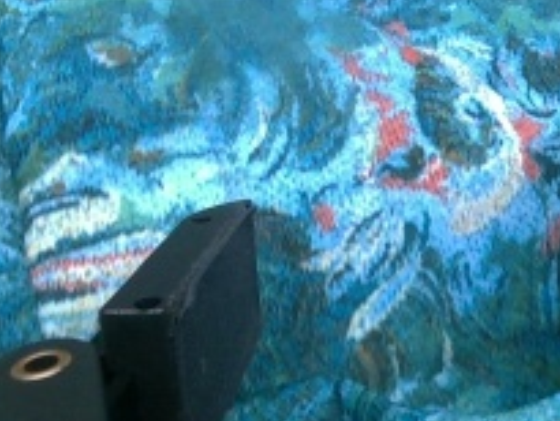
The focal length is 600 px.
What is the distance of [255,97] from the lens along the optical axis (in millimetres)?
146

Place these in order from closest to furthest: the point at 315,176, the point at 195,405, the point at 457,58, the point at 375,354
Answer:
the point at 195,405, the point at 375,354, the point at 315,176, the point at 457,58

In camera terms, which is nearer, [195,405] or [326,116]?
[195,405]

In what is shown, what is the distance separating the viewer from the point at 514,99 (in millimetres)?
154

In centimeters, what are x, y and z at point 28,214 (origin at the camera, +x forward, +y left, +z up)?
(12.6, 4.9, -0.1)

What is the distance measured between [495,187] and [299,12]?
2.80 inches

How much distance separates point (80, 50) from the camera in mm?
144

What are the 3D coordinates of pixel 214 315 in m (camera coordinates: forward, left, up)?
(0.080, 0.008, -0.014)

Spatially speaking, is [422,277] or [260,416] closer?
[260,416]

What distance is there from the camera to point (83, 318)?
12.0cm

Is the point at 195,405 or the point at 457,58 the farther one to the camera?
the point at 457,58

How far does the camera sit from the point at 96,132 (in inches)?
5.34

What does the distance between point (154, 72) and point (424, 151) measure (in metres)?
0.07

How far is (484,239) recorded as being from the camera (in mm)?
130

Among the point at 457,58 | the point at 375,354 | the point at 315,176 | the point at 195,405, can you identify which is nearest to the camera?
the point at 195,405

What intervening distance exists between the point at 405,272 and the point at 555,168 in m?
0.05

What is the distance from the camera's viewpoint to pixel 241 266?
91mm

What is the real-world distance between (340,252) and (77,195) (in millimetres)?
55

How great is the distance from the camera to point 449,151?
0.470ft

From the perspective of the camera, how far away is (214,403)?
0.08 metres

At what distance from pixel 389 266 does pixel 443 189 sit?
25 mm

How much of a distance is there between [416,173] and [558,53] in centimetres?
7.0

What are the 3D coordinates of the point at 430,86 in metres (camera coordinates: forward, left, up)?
(0.154, -0.040, 0.033)
